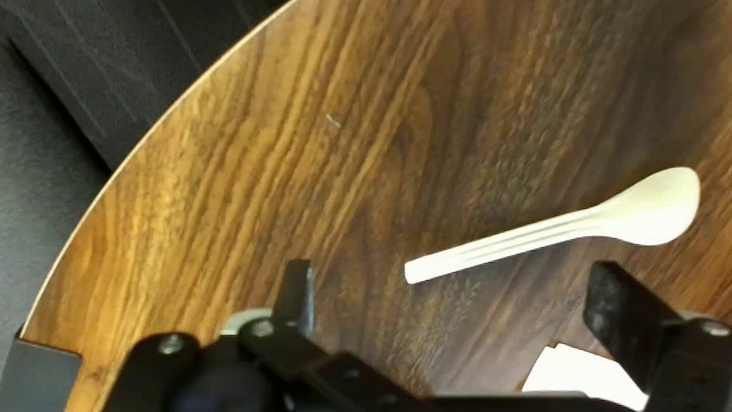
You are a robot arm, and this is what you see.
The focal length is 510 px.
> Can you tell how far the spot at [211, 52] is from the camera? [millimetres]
Somewhere near 1111 mm.
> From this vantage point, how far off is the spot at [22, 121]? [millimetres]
876 mm.
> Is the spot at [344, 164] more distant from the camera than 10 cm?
yes
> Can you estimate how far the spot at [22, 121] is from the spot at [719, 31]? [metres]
Around 0.992 m, point to point.
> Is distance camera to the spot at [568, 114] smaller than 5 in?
no
